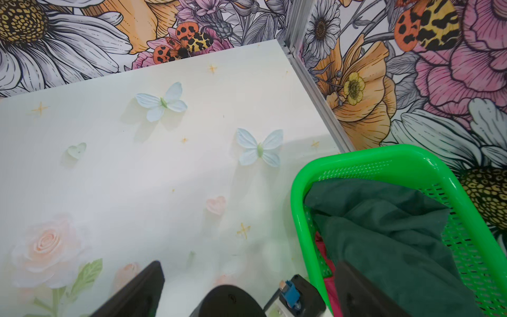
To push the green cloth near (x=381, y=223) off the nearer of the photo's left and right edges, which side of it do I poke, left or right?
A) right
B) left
B
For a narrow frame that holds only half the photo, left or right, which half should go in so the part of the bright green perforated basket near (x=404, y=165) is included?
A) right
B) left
A
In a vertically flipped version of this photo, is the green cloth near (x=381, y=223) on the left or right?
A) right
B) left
A
